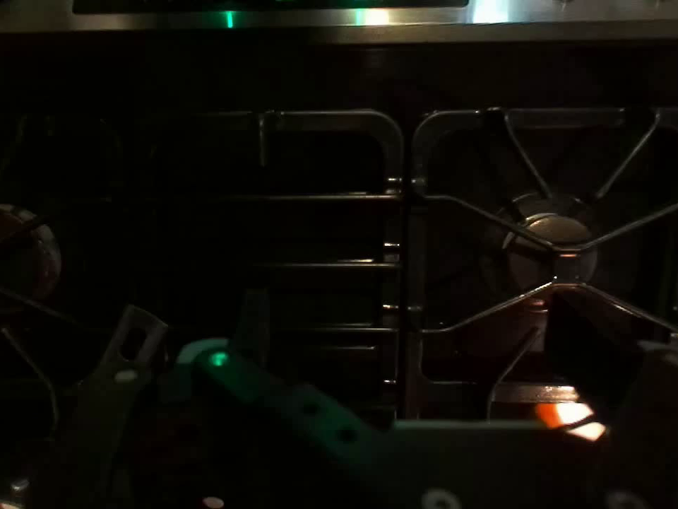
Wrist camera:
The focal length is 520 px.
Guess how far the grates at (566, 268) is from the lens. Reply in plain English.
Along the camera's viewing axis, the grates at (566, 268) is 39.4 centimeters out.
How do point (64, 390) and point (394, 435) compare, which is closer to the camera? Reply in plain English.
Between point (64, 390) and point (394, 435), the one more in the foreground is point (394, 435).
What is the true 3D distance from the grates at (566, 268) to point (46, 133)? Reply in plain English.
The segment joining the grates at (566, 268) and point (46, 133) has a length of 41.0 centimeters.
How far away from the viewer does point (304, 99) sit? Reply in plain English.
Looking through the camera, point (304, 99) is about 39.1 centimeters away.
